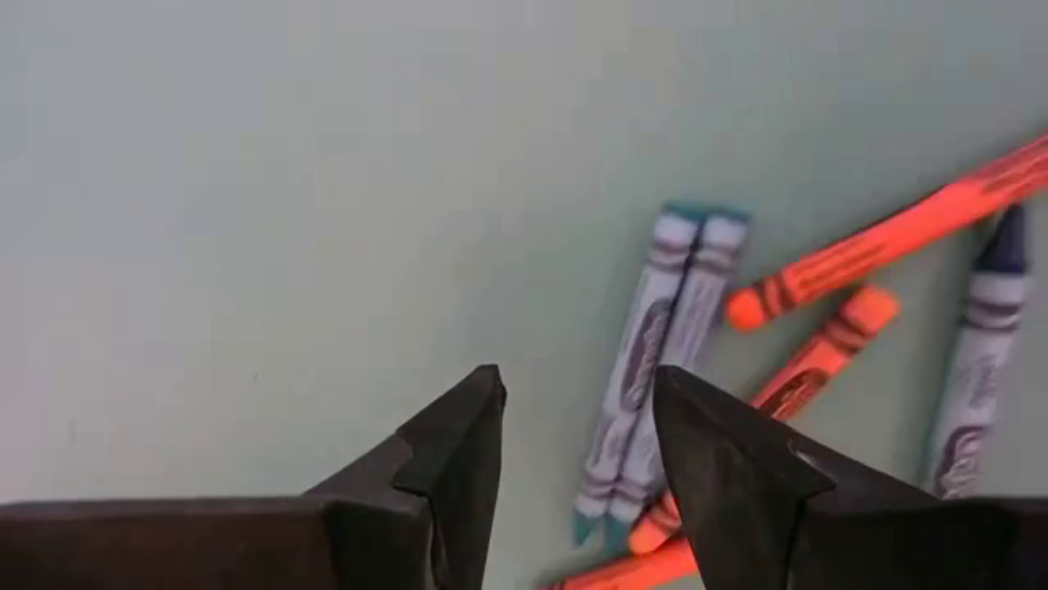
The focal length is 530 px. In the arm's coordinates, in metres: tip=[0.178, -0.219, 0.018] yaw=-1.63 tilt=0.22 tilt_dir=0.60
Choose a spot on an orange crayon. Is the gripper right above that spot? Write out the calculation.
Orange crayon: at (1009, 179)
Spot straight below the gripper: (582, 357)
Gap right in the image ≈ 0.081 m
Gap up in the image ≈ 0.043 m
Image right, in the arm's axes = (cos(yaw), sin(yaw)) = (cos(-1.63), sin(-1.63)) = (-0.059, -0.998)
Image up, in the arm's axes = (-sin(yaw), cos(yaw)) = (0.998, -0.059)
Move = gap right × image right + gap up × image up = 0.081 × (-0.059, -0.998) + 0.043 × (0.998, -0.059) = (0.038, -0.083) m
New position = tip + move = (0.178, -0.219) + (0.038, -0.083) = (0.216, -0.302) m
Distance to move = √(0.038² + (-0.083)²) = 0.091 m
Lined up (within 0.02 m)? 0.091 ≥ 0.02, so no
